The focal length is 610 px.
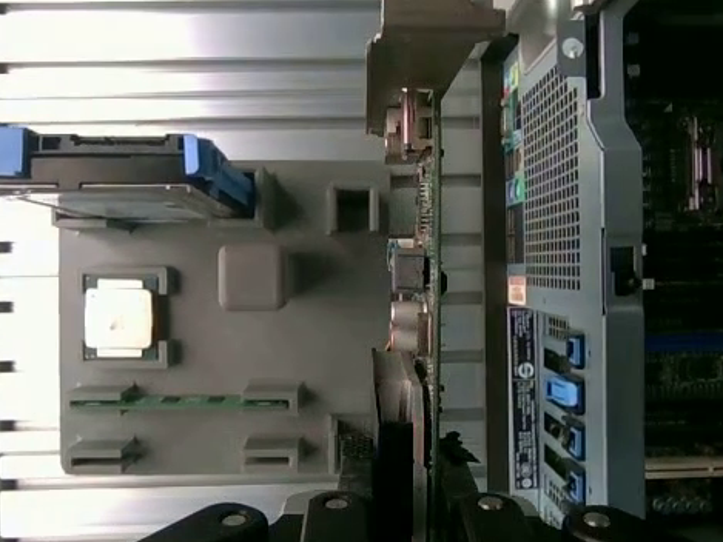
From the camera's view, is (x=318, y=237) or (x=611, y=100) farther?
(x=318, y=237)

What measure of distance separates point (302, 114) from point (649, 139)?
230mm

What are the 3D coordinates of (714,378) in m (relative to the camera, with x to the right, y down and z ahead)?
(0.234, 0.071, 0.393)

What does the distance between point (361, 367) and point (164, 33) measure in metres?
0.26

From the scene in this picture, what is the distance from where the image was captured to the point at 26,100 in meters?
0.41

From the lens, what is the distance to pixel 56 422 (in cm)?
41.0

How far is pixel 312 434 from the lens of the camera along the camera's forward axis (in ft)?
1.33

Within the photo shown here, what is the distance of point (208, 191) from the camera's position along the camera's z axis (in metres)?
0.27

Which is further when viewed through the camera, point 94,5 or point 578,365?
point 94,5

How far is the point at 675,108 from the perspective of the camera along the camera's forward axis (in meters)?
0.39

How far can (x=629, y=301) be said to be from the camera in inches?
9.54

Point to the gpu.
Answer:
[409, 357]

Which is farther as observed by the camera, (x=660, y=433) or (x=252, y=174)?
(x=660, y=433)

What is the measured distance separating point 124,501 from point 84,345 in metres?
0.11

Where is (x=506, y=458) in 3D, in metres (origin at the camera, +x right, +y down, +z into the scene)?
(0.095, 0.123, 0.396)

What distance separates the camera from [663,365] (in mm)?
393

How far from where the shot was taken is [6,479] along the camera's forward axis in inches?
16.23

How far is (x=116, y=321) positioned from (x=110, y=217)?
0.07 meters
